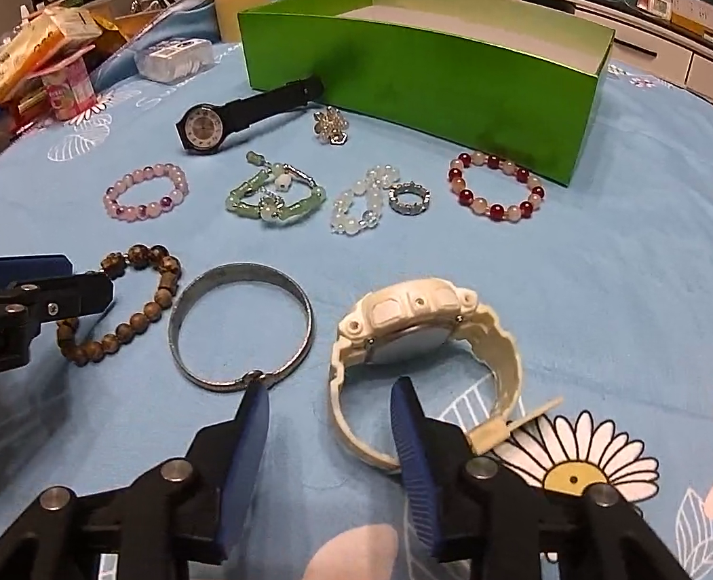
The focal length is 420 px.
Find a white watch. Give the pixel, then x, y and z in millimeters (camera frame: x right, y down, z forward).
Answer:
[424,344], at (23, 19, 141)

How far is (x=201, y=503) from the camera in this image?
0.070 metres

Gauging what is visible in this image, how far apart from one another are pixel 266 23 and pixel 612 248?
0.936ft

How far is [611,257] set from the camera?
190mm

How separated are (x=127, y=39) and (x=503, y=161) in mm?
496

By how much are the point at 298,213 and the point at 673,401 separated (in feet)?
0.650

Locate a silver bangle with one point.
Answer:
(241, 328)

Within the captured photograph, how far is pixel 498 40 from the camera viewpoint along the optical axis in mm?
355

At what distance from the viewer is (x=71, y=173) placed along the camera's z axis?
10.18 inches

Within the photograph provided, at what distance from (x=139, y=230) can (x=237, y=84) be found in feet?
0.669

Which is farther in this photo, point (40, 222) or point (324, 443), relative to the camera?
point (40, 222)

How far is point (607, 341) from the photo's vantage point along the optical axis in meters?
0.158

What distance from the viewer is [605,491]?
0.227ft

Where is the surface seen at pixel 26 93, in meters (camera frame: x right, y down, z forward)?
(-0.385, -0.233, 0.336)

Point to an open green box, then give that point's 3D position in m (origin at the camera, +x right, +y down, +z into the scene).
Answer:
[424,59], at (0.043, -0.140, 0.225)

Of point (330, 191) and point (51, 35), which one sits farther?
point (51, 35)

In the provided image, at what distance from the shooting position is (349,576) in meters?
0.106

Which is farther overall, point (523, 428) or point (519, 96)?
point (519, 96)

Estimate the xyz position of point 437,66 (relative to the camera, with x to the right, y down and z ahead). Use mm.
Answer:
(51, -134, 224)

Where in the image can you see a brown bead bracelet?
(132,304)

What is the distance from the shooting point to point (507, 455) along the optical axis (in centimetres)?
13.0
